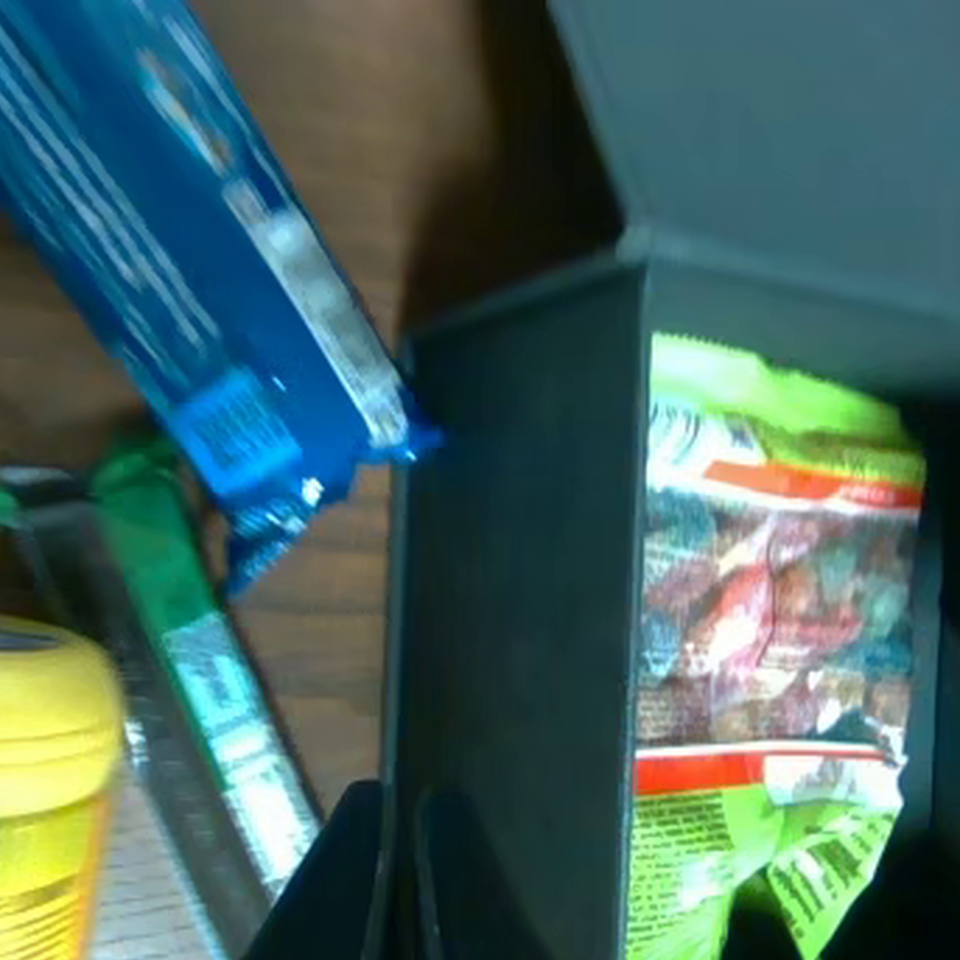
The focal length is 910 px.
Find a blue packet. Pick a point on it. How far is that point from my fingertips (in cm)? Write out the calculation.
Where the fingertips would meet: pixel (388, 826), depth: about 9.5 cm
Blue packet: pixel (76, 93), depth: about 14.4 cm
Ahead = object depth - fingertip depth = 14.4 - 9.5 = 4.9 cm
Right of the fingertips: about -5.0 cm
Down from the fingertips: about -9.9 cm
Total distance = sqrt(ahead^2 + right^2 + down^2) = sqrt(4.9^2 + (-5.0)^2 + (-9.9)^2) = 12.1 cm
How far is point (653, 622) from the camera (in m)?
0.214
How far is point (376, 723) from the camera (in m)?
0.212
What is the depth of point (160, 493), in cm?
17.3
